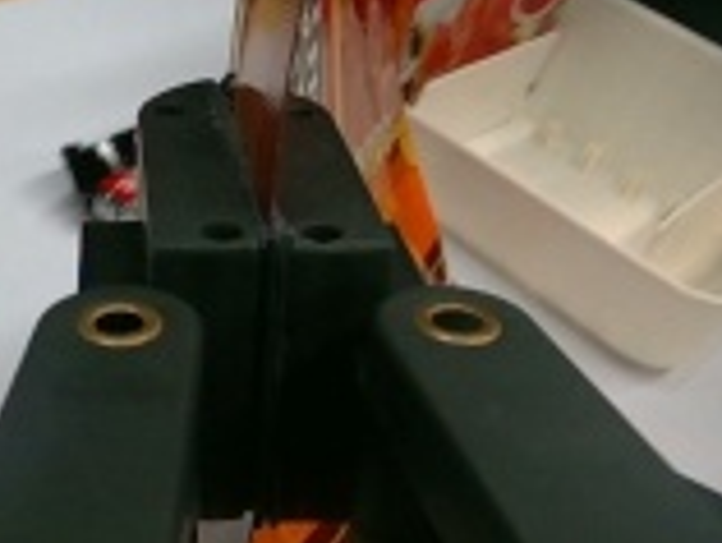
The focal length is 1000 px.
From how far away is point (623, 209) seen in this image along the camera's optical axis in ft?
1.849

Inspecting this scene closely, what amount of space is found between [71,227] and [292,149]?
12.92 inches

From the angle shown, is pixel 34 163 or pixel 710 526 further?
pixel 34 163

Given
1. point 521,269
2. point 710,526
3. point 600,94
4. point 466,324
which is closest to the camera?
point 710,526

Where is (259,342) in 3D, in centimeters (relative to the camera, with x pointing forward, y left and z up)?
(9.1, 0.9, -0.6)

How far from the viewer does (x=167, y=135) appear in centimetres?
11.5

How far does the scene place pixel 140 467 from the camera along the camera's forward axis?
6.2cm

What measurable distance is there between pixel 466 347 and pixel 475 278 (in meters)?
0.405

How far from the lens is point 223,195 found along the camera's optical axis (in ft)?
0.324

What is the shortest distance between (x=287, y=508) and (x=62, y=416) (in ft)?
0.109

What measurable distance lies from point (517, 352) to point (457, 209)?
1.331 ft

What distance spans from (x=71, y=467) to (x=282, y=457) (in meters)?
0.033

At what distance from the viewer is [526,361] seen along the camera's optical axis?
7.8cm

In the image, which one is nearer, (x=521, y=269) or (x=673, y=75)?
(x=521, y=269)

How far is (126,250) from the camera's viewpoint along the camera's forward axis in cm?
9.9

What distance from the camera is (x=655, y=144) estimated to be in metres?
0.556

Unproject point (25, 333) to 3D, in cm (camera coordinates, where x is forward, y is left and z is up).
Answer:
(36.2, 12.6, -2.4)

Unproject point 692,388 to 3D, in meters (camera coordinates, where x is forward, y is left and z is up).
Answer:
(0.472, -0.139, -0.050)

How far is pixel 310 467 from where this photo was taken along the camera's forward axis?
93mm

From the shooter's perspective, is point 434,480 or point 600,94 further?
point 600,94

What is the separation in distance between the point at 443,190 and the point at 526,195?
0.045 m

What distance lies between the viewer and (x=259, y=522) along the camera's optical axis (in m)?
0.099

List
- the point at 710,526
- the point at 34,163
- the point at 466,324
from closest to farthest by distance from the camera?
the point at 710,526, the point at 466,324, the point at 34,163
